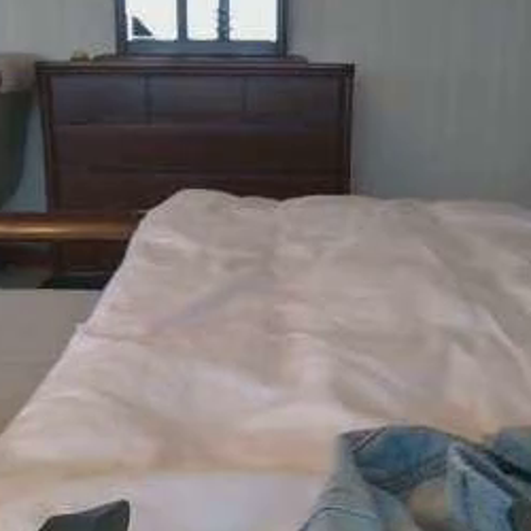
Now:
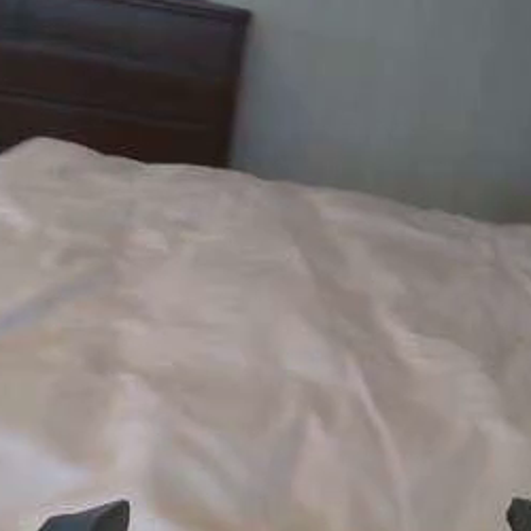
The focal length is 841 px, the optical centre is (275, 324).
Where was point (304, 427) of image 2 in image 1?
[449, 355]
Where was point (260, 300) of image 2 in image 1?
[397, 279]
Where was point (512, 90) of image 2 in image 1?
out of view
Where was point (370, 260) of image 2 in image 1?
[491, 246]
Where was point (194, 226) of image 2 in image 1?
[330, 237]
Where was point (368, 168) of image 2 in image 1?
[483, 196]
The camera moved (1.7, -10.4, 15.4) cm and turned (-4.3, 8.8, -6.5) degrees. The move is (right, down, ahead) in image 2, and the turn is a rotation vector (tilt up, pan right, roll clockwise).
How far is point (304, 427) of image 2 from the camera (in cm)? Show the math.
In image 1: (449, 355)
Lens distortion: small
Corrected for the turn = (449, 355) rotated by (4.3, -8.8, 6.5) degrees = (317, 304)
Parallax in y = 304 - 427 = -123 px
Pixels from centre = 304 - 324 = -20 px
Depth = (focal length * move down - pixels from centre * move ahead) / parallax = (841 * (-10.4) - (-20) * 15.4) / (-123) = (-8746.4 - (-308)) / (-123) = -8438.4 / (-123) = 68.6 cm
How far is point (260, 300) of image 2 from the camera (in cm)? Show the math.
In image 1: (397, 279)
Lens distortion: small
Corrected for the turn = (397, 279) rotated by (4.3, -8.8, 6.5) degrees = (275, 223)
Parallax in y = 223 - 300 = -77 px
Pixels from centre = 223 - 324 = -101 px
Depth = (focal length * move down - pixels from centre * move ahead) / parallax = (841 * (-10.4) - (-101) * 15.4) / (-77) = (-8746.4 - (-1555.4)) / (-77) = -7191 / (-77) = 93.4 cm
